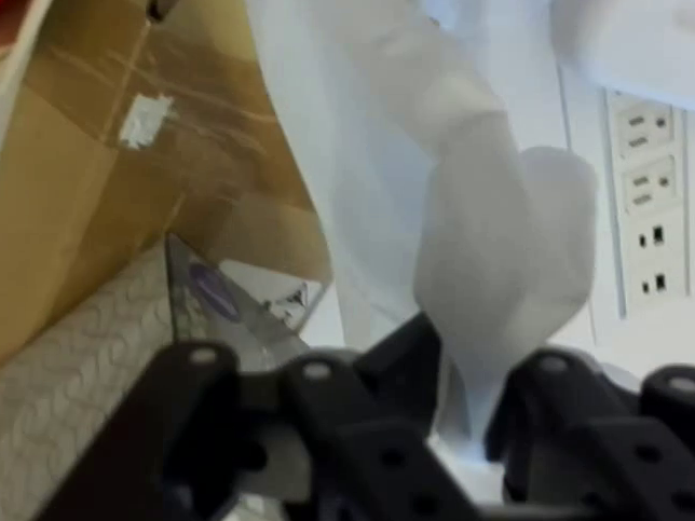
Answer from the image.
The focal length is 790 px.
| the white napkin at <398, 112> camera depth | 5.9 in |
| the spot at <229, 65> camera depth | 11.0 in |
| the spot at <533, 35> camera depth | 14.6 in |
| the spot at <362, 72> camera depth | 6.1 in |
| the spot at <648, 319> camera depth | 20.6 in |
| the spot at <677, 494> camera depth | 3.6 in |
